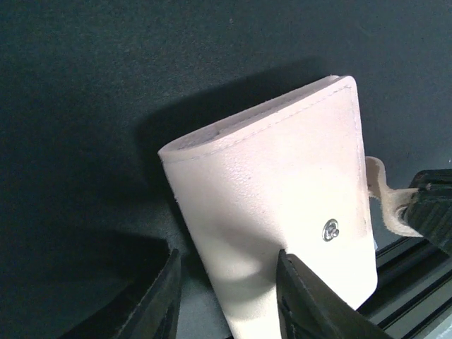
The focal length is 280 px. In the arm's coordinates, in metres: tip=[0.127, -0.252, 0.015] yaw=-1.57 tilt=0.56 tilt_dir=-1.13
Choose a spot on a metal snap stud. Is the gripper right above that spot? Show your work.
Metal snap stud: pixel (330, 230)
Going straight down, the gripper lands at: (228, 267)
Error right in the picture ≈ 0.041 m
Error up in the picture ≈ 0.008 m
Picture right, in the arm's axes = (cos(yaw), sin(yaw)) = (cos(-1.57), sin(-1.57)) = (0.001, -1.000)
Picture up, in the arm's axes = (-sin(yaw), cos(yaw)) = (1.000, 0.001)
Move = error right × picture right + error up × picture up = 0.041 × (0.001, -1.000) + 0.008 × (1.000, 0.001) = (0.008, -0.041) m
Goal = tip + move = (0.127, -0.252) + (0.008, -0.041) = (0.135, -0.293) m
Distance to move = √(0.008² + (-0.041)²) = 0.042 m
Lined up (within 0.02 m)? 0.042 ≥ 0.02, so no
